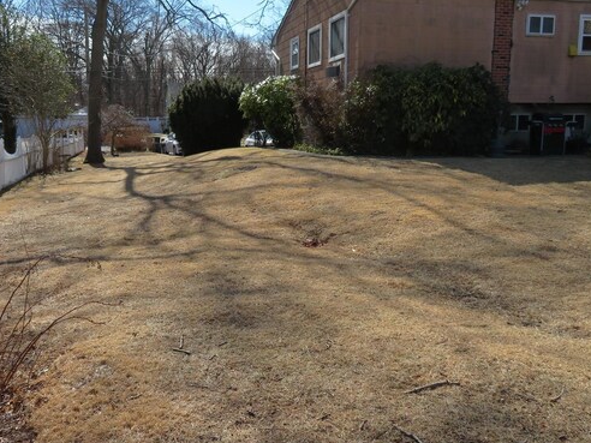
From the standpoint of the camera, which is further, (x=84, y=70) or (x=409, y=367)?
(x=84, y=70)

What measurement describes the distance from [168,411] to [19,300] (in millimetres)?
2598

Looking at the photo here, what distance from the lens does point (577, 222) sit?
6.73 meters

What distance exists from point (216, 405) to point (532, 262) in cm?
363

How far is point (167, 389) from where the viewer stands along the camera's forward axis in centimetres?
314

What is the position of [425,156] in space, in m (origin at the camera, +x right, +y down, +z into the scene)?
(2.96, -1.48, 13.23)

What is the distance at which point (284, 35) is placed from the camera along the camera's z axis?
21.6 metres

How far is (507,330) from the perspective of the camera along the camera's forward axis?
399 cm

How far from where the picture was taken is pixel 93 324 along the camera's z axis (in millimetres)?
4140

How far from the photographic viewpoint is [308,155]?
507 inches

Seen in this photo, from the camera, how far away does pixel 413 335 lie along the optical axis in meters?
3.79

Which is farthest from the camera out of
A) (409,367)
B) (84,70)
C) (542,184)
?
(84,70)

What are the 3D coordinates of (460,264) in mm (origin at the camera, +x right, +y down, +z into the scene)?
(1545, 404, 5490)

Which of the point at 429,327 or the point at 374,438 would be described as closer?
the point at 374,438

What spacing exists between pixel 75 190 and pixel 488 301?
1059 cm

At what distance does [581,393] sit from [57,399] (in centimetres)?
281

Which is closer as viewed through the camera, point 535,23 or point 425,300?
point 425,300

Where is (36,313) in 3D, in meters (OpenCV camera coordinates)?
(-2.06, 0.74, 4.45)

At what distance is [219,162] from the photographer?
13.5 meters

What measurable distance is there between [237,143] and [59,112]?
607 cm

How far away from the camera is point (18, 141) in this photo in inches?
617

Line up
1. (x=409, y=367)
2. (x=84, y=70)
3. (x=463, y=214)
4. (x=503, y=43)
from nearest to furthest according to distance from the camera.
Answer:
(x=409, y=367) → (x=463, y=214) → (x=503, y=43) → (x=84, y=70)

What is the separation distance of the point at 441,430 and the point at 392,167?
27.6ft
